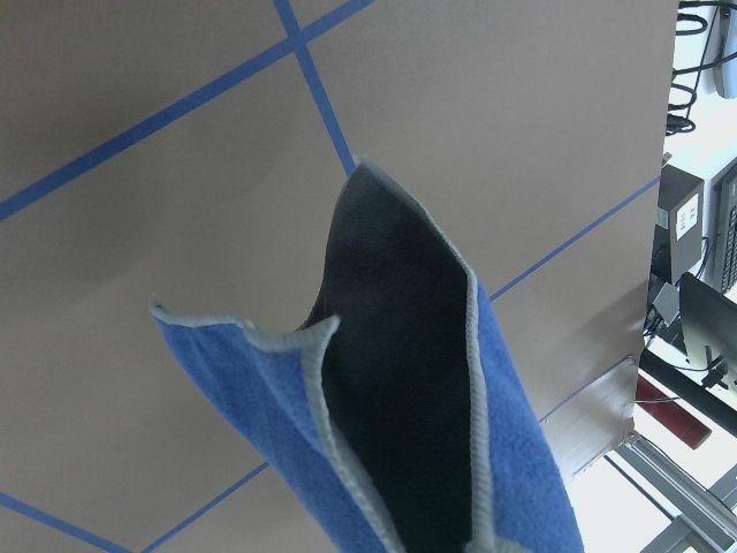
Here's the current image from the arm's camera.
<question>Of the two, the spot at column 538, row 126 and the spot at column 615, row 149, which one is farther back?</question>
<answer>The more distant is the spot at column 615, row 149.</answer>
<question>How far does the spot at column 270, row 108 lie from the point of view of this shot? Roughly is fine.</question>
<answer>That's 39 centimeters.</answer>
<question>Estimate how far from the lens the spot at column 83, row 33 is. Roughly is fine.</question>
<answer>Around 31 centimeters.</answer>
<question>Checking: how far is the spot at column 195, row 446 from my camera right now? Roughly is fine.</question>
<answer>It's 54 centimeters away.</answer>
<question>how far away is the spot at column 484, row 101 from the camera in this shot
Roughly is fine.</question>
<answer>Depth: 49 centimeters.</answer>
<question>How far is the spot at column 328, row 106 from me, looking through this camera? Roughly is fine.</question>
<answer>It's 41 centimeters away.</answer>
